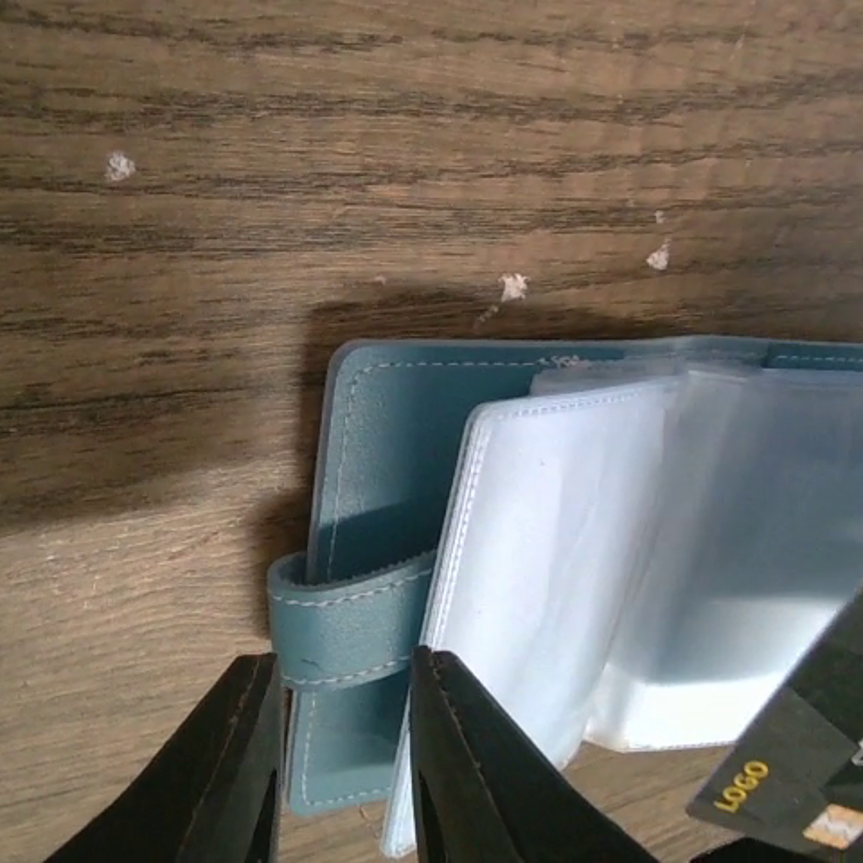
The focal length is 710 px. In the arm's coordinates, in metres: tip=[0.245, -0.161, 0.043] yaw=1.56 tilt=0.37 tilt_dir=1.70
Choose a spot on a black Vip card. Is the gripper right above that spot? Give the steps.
Black Vip card: at (813, 782)
Going straight down, the gripper lands at: (292, 594)
Gap right in the image ≈ 0.089 m
Gap up in the image ≈ -0.043 m
Image right, in the arm's axes = (cos(yaw), sin(yaw)) = (cos(1.56), sin(1.56)) = (0.011, 1.000)
Image up, in the arm's axes = (-sin(yaw), cos(yaw)) = (-1.000, 0.011)
Move = gap right × image right + gap up × image up = 0.089 × (0.011, 1.000) + (-0.043) × (-1.000, 0.011) = (0.044, 0.089) m
Target = tip + move = (0.245, -0.161) + (0.044, 0.089) = (0.289, -0.072) m
Length of the move = √(0.044² + 0.089²) = 0.099 m
Lined up (within 0.02 m)? 0.099 ≥ 0.02, so no
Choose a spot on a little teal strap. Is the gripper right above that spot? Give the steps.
Little teal strap: at (346, 633)
Going straight down, the gripper lands at: (292, 594)
Gap right in the image ≈ 0.008 m
Gap up in the image ≈ -0.008 m
Image right, in the arm's axes = (cos(yaw), sin(yaw)) = (cos(1.56), sin(1.56)) = (0.011, 1.000)
Image up, in the arm's axes = (-sin(yaw), cos(yaw)) = (-1.000, 0.011)
Move = gap right × image right + gap up × image up = 0.008 × (0.011, 1.000) + (-0.008) × (-1.000, 0.011) = (0.008, 0.008) m
Target = tip + move = (0.245, -0.161) + (0.008, 0.008) = (0.253, -0.153) m
Length of the move = √(0.008² + 0.008²) = 0.011 m
Lined up (within 0.02 m)? 0.011 < 0.02, so yes
